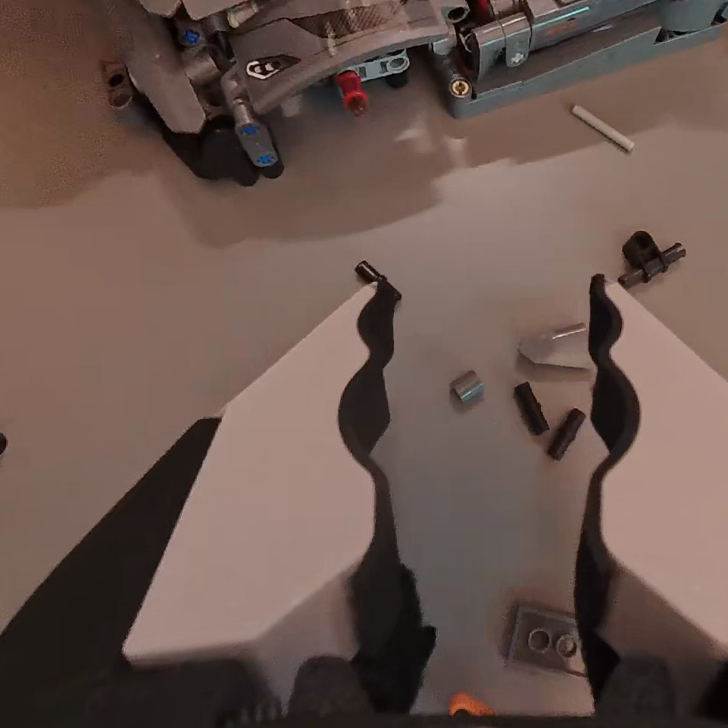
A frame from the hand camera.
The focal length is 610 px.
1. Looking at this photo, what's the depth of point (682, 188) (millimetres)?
185 millimetres
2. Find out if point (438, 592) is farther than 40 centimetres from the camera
no
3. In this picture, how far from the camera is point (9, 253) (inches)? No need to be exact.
8 inches
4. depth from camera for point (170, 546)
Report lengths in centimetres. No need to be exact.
8 centimetres
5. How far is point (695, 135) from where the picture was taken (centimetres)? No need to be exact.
19 centimetres
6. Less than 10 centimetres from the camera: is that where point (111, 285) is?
no
